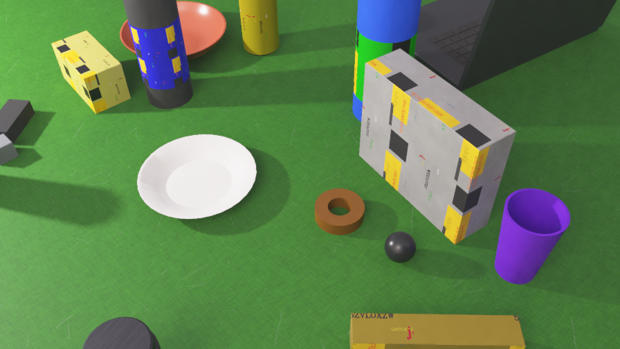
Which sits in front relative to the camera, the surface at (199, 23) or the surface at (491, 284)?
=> The surface at (491, 284)
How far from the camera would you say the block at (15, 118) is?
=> Around 93.1 centimetres
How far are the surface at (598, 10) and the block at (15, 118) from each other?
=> Around 100.9 centimetres
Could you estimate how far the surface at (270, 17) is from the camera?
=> Around 103.7 centimetres
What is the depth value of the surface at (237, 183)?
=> Around 85.2 centimetres
